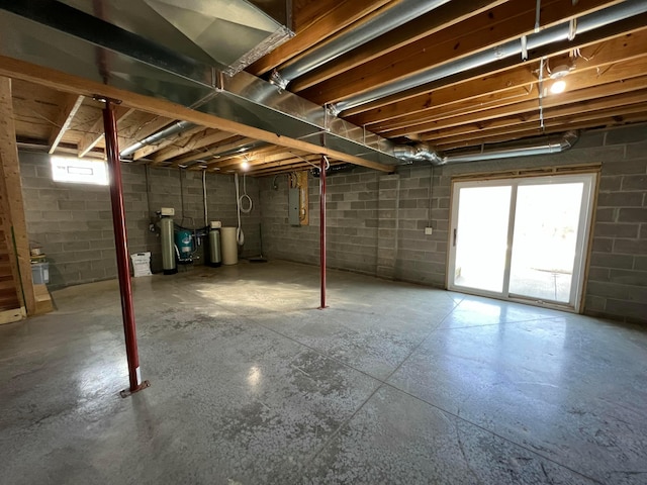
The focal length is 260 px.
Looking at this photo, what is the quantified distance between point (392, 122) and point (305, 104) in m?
1.16

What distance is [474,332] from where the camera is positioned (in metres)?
2.67

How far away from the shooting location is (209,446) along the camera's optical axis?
1.36m

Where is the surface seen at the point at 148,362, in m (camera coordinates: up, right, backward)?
(-1.00, -1.47, -2.14)

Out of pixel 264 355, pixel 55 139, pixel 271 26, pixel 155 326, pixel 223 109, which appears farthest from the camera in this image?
pixel 55 139

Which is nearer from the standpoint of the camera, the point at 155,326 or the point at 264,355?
the point at 264,355

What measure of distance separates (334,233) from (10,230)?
4647mm

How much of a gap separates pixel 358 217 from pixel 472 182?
2.07 meters

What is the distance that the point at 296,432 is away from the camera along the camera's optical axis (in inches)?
56.9

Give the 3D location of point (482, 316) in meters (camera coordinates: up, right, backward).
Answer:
(-0.90, 1.93, -3.09)

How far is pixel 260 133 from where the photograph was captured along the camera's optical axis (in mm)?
2482

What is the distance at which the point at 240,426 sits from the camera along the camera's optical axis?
149 centimetres

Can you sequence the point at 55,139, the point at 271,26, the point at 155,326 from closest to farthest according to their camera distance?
the point at 271,26 < the point at 155,326 < the point at 55,139

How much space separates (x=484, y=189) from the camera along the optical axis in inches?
157

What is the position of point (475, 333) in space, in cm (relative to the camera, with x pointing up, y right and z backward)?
(-95, 158, -265)

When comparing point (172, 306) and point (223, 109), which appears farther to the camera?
point (172, 306)

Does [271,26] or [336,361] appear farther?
[336,361]

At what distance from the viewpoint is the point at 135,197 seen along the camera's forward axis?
5.07 meters

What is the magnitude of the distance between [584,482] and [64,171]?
22.1ft

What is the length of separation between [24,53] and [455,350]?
3.39 metres

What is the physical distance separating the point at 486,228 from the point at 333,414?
497cm

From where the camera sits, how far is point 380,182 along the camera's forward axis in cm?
475

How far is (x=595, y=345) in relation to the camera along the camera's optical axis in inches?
95.9
